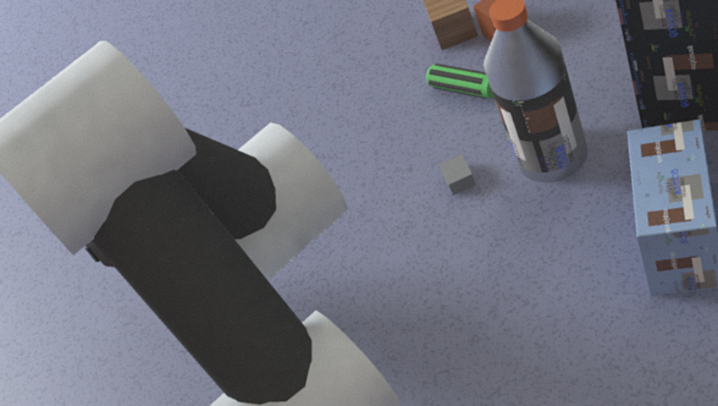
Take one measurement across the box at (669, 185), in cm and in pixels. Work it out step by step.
Actual size ≈ 13.9 cm
Opposite edges: (661, 125), (685, 291)
Size in the image = √((685 - 661)² + (291 - 125)²) = 168 px
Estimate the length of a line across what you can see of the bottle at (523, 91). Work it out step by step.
Actual size ≈ 6.7 cm
Opposite edges: (494, 99), (569, 79)
Size in the image = √((569 - 494)² + (99 - 79)²) = 78 px
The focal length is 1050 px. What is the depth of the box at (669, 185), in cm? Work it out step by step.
Distance = focal length × actual size / size in the image = 1050 × 13.9 / 168 = 86.9 cm
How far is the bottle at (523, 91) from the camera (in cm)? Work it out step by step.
Distance = focal length × actual size / size in the image = 1050 × 6.7 / 78 = 90.2 cm
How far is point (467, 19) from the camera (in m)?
1.139
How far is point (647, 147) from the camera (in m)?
0.871
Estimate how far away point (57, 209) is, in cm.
59.7
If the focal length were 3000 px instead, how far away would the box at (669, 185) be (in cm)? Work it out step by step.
Distance = focal length × actual size / size in the image = 3000 × 13.9 / 168 = 248.2 cm
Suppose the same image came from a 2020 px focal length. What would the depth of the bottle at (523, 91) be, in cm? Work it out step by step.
Distance = focal length × actual size / size in the image = 2020 × 6.7 / 78 = 173.5 cm
